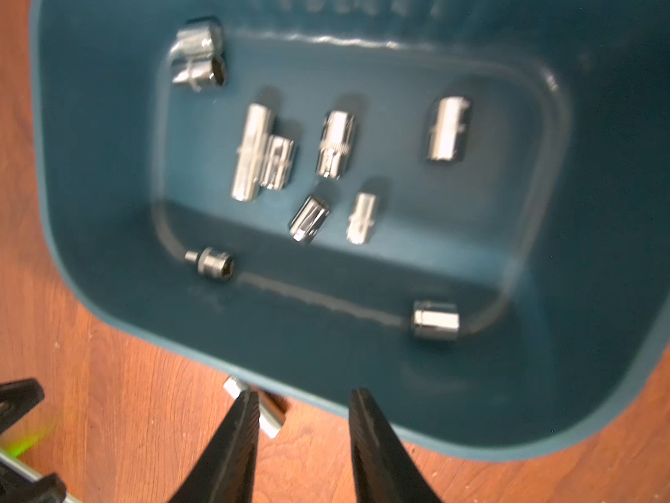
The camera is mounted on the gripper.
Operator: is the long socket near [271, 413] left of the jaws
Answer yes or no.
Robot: Yes
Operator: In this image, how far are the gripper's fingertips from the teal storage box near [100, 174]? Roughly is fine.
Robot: Approx. 16 cm
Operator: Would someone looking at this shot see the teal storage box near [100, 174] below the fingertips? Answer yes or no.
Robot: No
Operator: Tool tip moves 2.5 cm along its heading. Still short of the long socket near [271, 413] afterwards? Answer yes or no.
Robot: Yes
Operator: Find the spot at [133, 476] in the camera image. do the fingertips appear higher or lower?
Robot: Higher
